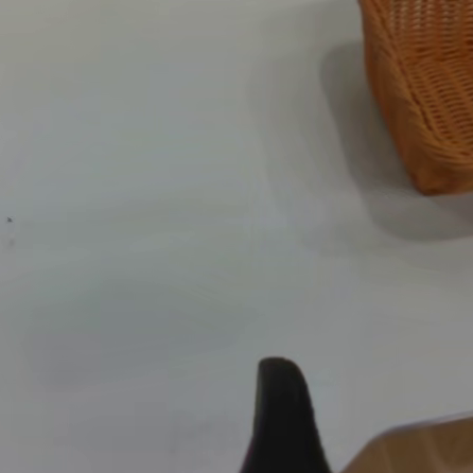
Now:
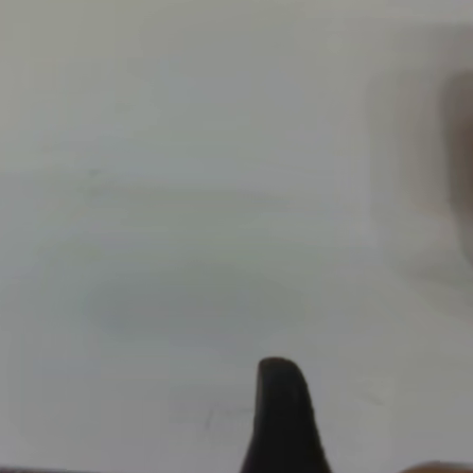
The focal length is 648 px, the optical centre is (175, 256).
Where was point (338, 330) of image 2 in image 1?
[276, 322]
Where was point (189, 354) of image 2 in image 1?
[137, 382]
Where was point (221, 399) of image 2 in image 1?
[178, 419]
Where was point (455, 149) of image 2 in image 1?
[346, 121]
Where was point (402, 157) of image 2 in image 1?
[298, 140]
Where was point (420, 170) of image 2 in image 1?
[318, 149]
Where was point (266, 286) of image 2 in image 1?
[198, 296]
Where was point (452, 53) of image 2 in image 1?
[323, 29]
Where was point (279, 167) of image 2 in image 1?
[184, 174]
